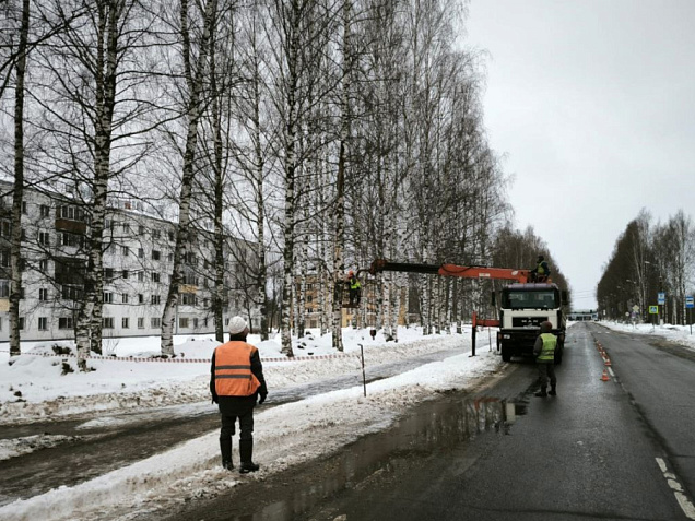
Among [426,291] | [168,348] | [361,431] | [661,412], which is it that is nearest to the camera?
[361,431]

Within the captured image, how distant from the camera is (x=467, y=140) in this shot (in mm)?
31256

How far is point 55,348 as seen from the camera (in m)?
14.3

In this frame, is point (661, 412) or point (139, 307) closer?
point (661, 412)

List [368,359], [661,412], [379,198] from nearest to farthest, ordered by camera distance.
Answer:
[661,412]
[368,359]
[379,198]

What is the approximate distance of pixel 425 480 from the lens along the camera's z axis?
17.7ft

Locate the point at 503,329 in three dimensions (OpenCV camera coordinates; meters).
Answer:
(6.16, 2.73, 19.24)

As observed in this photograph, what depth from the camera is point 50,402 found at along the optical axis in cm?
954

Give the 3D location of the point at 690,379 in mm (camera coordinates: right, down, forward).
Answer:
(9822, 3418, 13771)

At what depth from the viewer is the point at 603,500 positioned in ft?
15.4

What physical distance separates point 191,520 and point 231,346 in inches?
78.9

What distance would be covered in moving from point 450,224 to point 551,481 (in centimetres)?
3054

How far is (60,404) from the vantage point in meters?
9.55

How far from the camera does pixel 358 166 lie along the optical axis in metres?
23.0

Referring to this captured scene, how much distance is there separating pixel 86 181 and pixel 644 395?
14233 mm

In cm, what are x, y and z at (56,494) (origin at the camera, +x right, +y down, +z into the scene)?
(-282, 227, 472)

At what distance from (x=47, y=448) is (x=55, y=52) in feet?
30.0

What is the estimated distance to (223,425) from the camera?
19.1 ft

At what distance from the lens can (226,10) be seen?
14.5 meters

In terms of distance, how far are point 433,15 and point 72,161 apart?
20.9 meters

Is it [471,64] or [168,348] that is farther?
[471,64]

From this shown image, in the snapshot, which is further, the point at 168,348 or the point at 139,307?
the point at 139,307

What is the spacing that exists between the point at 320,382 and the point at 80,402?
607cm
